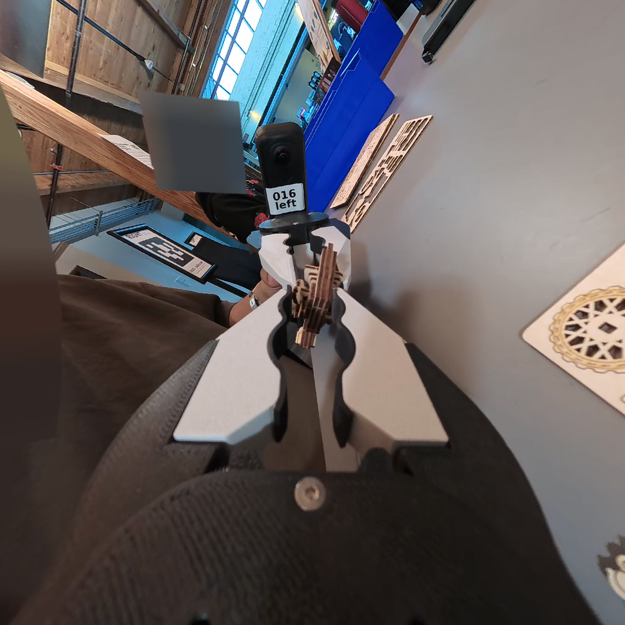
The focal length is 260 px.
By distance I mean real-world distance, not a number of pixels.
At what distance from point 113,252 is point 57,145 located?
4.275ft

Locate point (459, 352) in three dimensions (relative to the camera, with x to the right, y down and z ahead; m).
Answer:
(0.083, 0.022, 0.148)

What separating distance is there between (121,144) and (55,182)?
2.17 m

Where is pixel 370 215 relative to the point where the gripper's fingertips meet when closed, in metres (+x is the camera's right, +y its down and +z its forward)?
(0.079, -0.117, 0.205)

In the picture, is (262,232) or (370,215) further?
(370,215)

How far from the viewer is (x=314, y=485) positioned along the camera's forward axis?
52 mm

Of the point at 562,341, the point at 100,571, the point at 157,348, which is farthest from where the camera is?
the point at 157,348

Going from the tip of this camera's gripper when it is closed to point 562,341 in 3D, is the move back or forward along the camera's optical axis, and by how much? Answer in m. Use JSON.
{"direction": "back", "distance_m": 0.047}

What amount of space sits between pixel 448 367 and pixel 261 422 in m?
0.12

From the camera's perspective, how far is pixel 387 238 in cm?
28.6

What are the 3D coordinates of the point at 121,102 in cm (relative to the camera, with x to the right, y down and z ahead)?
(-254.5, -279.2, 348.9)

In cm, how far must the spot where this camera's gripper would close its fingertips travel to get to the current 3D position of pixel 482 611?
13.1

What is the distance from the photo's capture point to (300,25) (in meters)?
4.76

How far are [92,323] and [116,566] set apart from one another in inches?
12.68

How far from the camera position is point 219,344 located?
92mm

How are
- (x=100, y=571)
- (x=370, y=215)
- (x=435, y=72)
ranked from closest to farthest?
(x=100, y=571), (x=370, y=215), (x=435, y=72)

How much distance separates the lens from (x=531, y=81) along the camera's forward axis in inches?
7.60

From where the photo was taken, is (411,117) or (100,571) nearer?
(100,571)

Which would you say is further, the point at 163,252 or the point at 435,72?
the point at 163,252

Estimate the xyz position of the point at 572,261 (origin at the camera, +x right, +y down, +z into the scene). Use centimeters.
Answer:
(11.7, -2.3, 11.8)

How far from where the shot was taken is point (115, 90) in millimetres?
3613

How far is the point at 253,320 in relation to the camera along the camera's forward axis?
0.10 m

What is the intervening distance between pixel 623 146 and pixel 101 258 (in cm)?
457.9

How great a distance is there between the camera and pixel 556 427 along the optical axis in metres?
0.10

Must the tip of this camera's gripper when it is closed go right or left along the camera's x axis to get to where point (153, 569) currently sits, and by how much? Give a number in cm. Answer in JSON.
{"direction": "left", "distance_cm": 2.5}

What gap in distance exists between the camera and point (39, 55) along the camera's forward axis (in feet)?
5.35

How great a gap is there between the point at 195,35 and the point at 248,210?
5.58m
